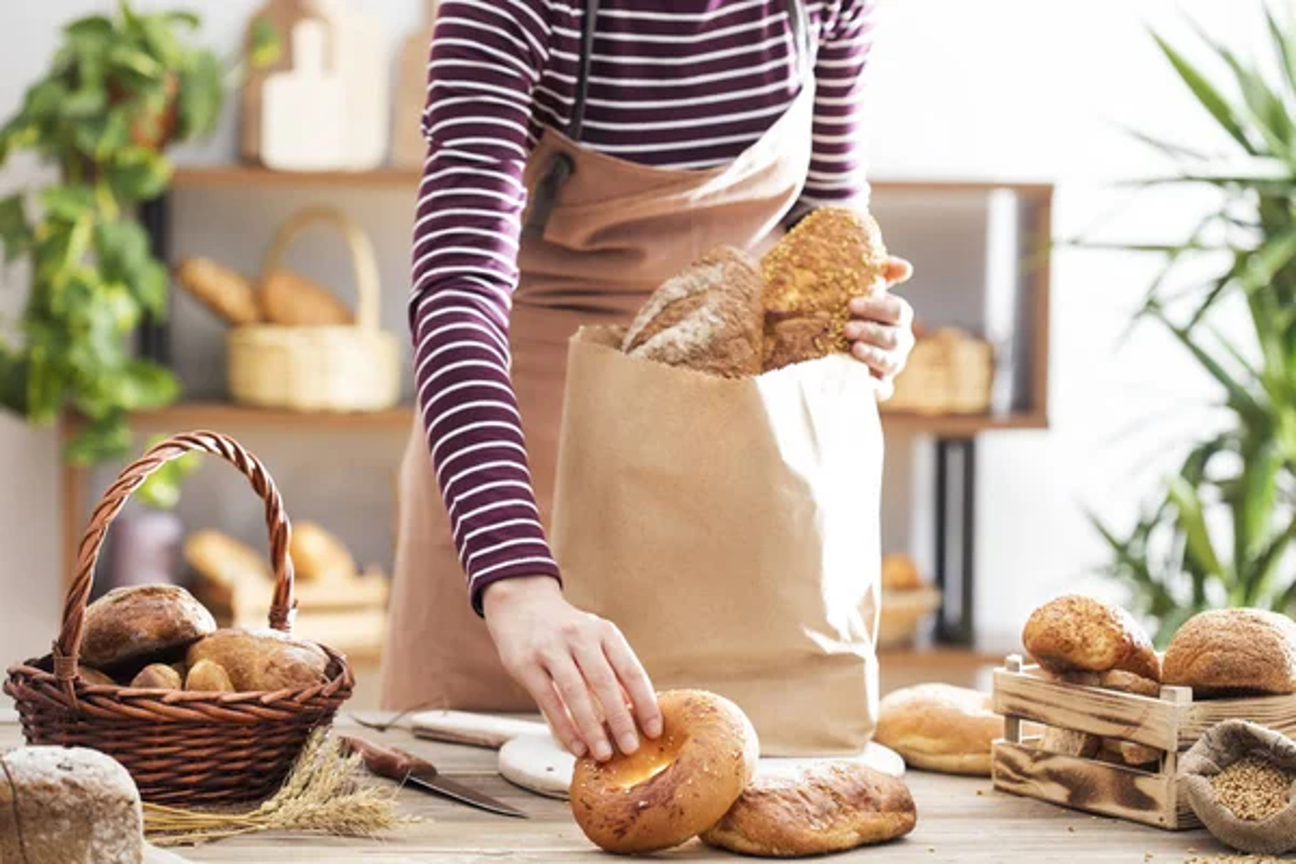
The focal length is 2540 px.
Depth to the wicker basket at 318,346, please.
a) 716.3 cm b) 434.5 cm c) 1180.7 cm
b
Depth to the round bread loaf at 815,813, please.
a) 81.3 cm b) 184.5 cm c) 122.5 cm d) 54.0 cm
b
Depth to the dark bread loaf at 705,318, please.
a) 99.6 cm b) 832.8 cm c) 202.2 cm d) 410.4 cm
c
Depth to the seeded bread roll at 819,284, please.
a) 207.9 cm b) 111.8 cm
a
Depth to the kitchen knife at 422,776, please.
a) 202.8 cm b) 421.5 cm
a
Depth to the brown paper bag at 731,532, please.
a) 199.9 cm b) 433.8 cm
a
